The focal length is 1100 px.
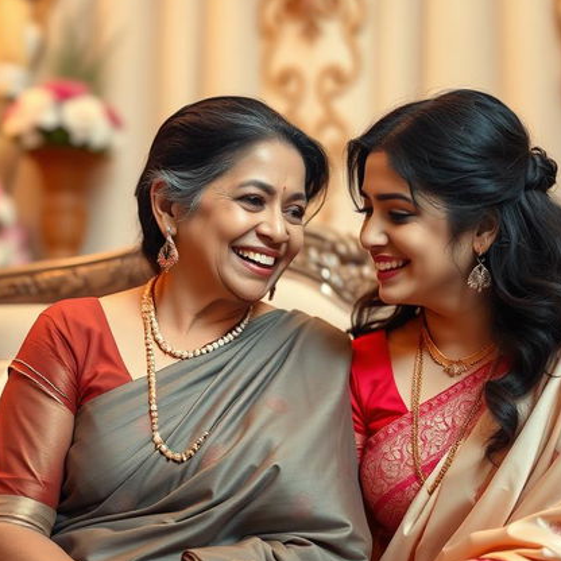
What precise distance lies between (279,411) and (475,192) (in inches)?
21.9

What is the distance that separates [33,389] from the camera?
205 cm

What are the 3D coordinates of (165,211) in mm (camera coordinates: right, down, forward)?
(-231, -139, 2212)

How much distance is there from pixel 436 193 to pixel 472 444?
1.57 ft

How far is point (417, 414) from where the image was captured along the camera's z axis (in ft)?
7.04

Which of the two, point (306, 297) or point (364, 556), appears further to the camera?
point (306, 297)

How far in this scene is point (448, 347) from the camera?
223 centimetres

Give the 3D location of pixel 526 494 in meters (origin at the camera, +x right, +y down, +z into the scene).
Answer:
(0.44, 0.38, 1.93)

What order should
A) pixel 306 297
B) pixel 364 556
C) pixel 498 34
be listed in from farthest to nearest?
pixel 498 34
pixel 306 297
pixel 364 556

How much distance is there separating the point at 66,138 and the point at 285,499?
2217mm

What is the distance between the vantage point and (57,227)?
393 cm

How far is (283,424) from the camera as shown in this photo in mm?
2028

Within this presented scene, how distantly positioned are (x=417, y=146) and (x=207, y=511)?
782 mm

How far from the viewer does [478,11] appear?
377 centimetres

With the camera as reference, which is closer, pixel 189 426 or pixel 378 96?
pixel 189 426

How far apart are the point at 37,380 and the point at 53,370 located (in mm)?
35

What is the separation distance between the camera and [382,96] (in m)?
3.83

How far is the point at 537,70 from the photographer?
363 centimetres

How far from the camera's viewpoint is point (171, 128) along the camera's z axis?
7.25 feet

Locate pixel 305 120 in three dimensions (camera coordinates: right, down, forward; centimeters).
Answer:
(9, -57, 390)

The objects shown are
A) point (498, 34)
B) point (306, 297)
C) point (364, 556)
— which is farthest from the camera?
point (498, 34)

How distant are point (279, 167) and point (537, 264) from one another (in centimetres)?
54

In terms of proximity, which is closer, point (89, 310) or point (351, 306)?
point (89, 310)
